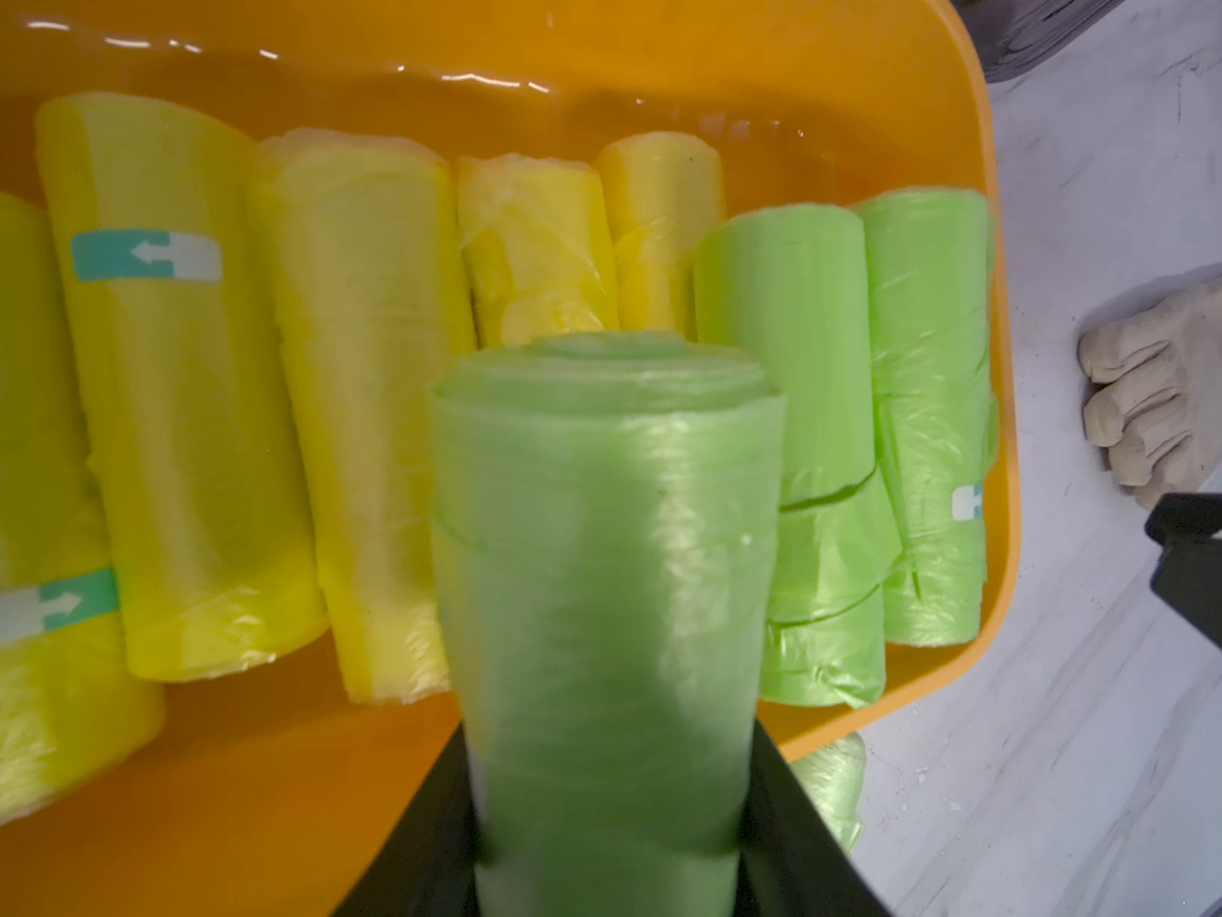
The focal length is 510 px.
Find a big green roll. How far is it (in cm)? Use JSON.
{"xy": [783, 262], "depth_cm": 13.2}
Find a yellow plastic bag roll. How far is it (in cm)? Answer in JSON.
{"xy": [147, 166], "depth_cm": 11.5}
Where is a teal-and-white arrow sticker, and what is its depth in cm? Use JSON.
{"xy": [111, 253], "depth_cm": 11.4}
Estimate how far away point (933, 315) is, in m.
0.150
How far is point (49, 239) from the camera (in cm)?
11.8
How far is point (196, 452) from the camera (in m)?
0.121
